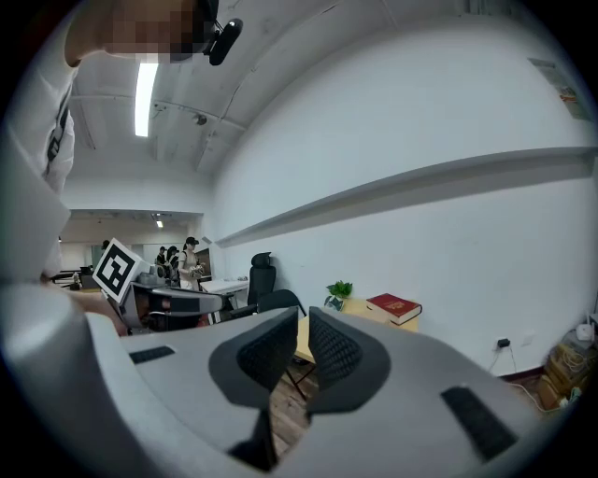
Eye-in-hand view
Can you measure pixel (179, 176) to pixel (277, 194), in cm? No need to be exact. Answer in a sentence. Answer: Going straight from pixel (179, 176) to pixel (277, 194) covers 282 centimetres.
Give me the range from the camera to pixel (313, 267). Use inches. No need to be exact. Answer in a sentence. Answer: The estimated depth of pixel (313, 267) from the camera is 49 inches.
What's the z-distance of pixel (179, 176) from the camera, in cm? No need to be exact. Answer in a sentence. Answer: Pixel (179, 176) lies at roughly 239 centimetres from the camera.
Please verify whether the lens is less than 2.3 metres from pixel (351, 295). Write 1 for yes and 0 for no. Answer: 1
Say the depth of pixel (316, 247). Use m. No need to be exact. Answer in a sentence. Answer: The distance from the camera to pixel (316, 247) is 1.21 metres.
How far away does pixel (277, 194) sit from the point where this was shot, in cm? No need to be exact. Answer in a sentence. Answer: Pixel (277, 194) sits 132 centimetres from the camera.
